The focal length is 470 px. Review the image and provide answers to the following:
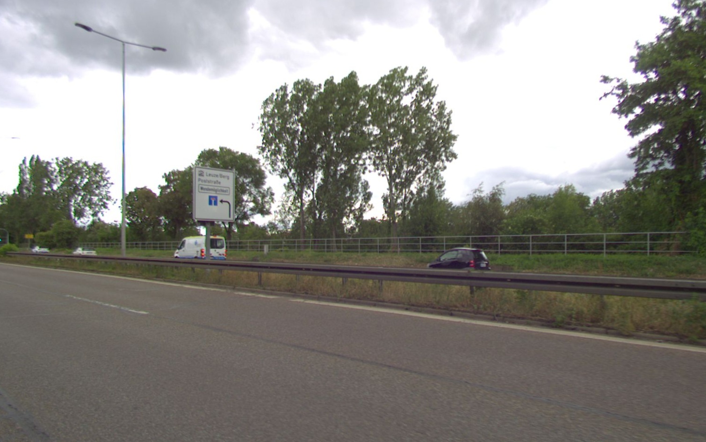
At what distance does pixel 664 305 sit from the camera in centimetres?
717

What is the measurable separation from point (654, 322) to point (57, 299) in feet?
49.3

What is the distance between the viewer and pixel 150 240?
250 feet

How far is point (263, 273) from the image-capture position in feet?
47.9

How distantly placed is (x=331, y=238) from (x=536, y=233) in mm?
20866

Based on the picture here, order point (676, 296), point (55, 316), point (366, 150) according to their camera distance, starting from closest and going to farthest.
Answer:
point (676, 296) → point (55, 316) → point (366, 150)

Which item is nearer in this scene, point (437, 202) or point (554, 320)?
point (554, 320)

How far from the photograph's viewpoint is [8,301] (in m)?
13.8

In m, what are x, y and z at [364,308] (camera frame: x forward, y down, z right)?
(10.56, 1.95, 0.28)

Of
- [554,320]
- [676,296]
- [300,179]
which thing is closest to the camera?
[676,296]

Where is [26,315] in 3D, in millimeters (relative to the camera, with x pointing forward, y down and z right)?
(10803, 2079, -7295)

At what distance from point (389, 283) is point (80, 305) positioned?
812 centimetres

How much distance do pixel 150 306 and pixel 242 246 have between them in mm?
36966

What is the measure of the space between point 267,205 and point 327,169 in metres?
20.5

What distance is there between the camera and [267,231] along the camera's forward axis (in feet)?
207

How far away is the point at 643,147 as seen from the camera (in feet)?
83.2

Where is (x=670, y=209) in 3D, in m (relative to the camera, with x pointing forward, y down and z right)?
(24.01, -0.64, 16.89)

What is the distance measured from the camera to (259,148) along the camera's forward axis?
46.9m

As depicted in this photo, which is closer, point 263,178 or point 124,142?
point 124,142

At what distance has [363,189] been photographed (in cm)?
5097

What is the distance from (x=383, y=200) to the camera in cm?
3972

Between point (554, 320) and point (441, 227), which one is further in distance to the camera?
point (441, 227)

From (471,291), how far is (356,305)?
2841 mm
